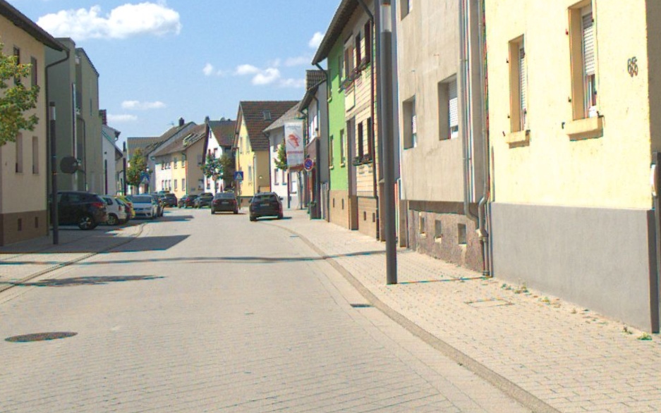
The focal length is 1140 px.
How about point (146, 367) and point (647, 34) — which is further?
point (647, 34)

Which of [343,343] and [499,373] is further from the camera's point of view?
[343,343]

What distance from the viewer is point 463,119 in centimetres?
1910

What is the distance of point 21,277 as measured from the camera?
23.2 metres

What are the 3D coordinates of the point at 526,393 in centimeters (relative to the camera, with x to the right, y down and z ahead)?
(146, 132, 847)

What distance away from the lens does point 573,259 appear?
1392 centimetres

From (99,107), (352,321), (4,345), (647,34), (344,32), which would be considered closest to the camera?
(647,34)

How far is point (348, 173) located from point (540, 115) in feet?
90.5

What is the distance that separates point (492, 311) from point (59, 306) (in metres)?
6.66

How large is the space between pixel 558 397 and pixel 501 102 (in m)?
9.97

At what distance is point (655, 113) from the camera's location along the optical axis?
11.2 m

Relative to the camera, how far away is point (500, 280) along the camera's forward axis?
17650 millimetres

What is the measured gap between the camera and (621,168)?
40.0ft

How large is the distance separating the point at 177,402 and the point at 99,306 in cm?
838

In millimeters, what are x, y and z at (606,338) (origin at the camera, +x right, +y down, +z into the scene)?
(2705, 1235, 11126)

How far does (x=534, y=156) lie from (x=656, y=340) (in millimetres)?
5485

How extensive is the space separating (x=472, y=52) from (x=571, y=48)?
5.07 meters

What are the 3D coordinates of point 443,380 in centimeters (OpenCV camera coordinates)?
(92, 134, 927)

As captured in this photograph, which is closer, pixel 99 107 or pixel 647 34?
pixel 647 34

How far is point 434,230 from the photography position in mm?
24081

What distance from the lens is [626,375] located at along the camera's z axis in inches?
354

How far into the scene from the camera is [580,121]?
13.4 metres

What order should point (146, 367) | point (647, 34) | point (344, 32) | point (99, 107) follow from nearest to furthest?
point (146, 367) < point (647, 34) < point (344, 32) < point (99, 107)
